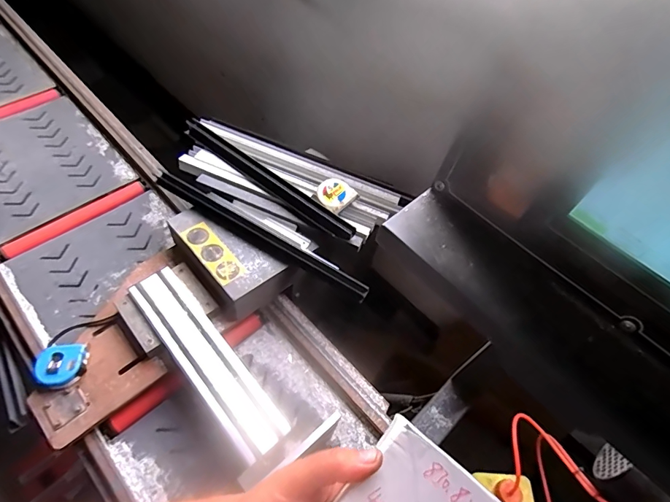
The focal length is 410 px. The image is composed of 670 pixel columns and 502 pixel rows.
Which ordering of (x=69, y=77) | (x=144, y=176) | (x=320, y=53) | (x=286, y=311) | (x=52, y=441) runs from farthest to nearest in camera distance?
(x=320, y=53) → (x=69, y=77) → (x=144, y=176) → (x=286, y=311) → (x=52, y=441)

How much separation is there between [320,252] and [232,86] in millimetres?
1478

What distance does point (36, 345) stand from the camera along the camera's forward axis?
0.715 metres

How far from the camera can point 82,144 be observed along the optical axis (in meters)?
1.020

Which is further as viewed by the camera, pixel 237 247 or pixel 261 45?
pixel 261 45

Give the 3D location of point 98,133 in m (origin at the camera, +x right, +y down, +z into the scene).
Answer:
(-0.594, -0.295, 1.043)

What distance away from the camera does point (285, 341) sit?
78.4cm

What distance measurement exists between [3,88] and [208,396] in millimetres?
1098

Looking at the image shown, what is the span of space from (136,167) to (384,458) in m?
0.954

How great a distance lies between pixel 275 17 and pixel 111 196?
4.027 feet

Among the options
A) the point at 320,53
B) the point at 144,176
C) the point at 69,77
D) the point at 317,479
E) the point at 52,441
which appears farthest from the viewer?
the point at 320,53

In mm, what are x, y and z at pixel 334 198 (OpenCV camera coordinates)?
(-1, -100, 788)

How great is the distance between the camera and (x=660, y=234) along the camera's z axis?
267 mm

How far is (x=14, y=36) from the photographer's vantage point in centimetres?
122.6

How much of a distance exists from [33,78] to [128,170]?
1.583ft

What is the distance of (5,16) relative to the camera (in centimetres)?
130.2

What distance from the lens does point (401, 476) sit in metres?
0.270

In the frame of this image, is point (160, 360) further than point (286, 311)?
No

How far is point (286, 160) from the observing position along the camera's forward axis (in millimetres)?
904

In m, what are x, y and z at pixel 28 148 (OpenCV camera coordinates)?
(-0.736, -0.246, 0.996)

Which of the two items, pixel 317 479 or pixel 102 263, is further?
pixel 102 263

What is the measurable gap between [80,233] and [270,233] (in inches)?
16.82

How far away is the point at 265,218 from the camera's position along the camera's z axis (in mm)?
801
